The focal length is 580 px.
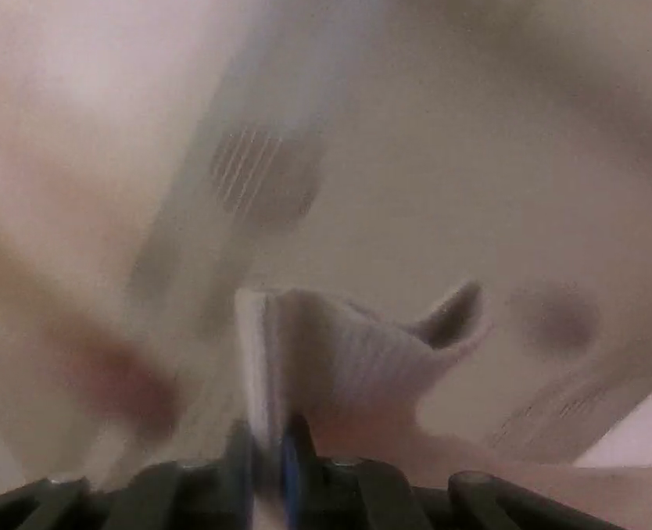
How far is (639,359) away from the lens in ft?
1.281

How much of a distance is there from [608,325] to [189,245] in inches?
12.37

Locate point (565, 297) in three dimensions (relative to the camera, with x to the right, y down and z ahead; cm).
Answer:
(16.9, 2.1, 38.5)

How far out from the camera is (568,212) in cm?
35.8

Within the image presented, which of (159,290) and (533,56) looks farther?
(159,290)

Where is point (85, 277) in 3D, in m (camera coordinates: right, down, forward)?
(-0.192, 0.009, 0.441)

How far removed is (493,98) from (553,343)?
18.2cm

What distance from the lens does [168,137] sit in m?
0.394

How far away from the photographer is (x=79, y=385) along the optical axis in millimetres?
419

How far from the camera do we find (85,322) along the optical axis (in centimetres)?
43.5

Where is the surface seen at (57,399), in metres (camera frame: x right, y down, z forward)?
(-0.275, 0.138, 0.545)

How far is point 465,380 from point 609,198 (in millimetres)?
174

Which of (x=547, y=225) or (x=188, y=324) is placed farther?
(x=188, y=324)

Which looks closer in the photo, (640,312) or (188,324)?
(640,312)

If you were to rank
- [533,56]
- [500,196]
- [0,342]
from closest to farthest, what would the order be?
[533,56]
[500,196]
[0,342]

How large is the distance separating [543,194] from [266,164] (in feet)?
0.603

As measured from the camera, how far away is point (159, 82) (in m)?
0.378

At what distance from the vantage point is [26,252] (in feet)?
1.415

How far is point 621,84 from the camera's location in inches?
10.95

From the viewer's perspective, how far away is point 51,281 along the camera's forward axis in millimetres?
433

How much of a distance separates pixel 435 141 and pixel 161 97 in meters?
0.187

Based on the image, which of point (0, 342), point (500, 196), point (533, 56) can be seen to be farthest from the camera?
point (0, 342)

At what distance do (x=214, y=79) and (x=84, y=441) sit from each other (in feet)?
1.336
